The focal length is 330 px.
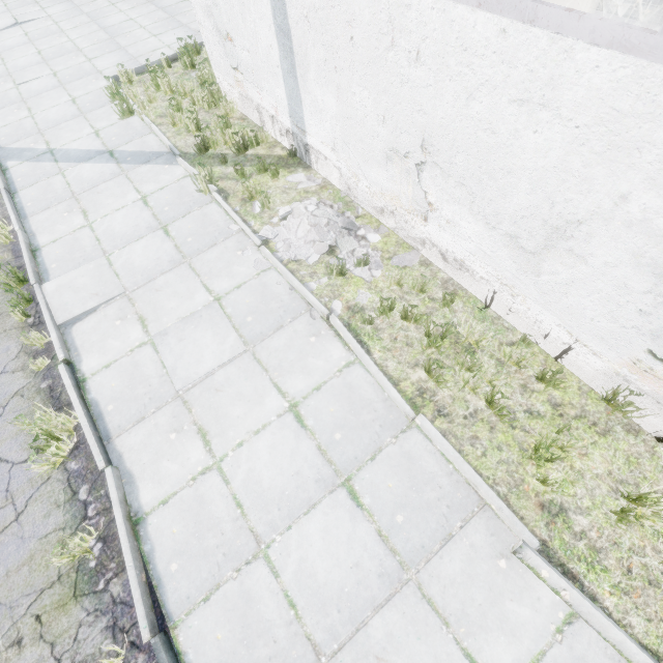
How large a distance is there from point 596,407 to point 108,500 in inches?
212

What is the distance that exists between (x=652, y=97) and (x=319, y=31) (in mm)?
3645

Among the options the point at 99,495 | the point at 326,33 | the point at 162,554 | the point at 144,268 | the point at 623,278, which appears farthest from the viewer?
the point at 144,268

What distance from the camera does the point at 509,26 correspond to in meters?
2.45

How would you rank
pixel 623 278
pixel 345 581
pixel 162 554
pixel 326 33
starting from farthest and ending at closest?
pixel 326 33, pixel 162 554, pixel 345 581, pixel 623 278

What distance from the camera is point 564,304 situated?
3.41m

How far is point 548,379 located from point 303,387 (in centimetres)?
278

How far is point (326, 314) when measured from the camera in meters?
4.33

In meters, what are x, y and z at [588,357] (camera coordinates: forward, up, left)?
(3.53, -0.28, -2.74)

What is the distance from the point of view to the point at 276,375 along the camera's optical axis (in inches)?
162

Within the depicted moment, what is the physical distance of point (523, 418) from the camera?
3.63 m

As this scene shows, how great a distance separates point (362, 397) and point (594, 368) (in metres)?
2.51

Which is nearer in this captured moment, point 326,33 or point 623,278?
point 623,278

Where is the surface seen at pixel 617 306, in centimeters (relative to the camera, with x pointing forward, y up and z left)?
(297, 23, -256)

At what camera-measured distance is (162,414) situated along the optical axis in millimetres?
3984

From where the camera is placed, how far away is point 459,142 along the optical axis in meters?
3.33

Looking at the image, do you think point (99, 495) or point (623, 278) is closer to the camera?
point (623, 278)

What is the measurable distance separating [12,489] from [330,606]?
3.69 meters

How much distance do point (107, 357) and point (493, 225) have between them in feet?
16.6

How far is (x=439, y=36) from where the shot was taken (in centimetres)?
290

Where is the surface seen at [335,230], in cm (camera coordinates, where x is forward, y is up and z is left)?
(505, 154, -6)

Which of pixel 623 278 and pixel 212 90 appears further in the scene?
pixel 212 90

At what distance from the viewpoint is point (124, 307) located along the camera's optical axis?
15.9ft
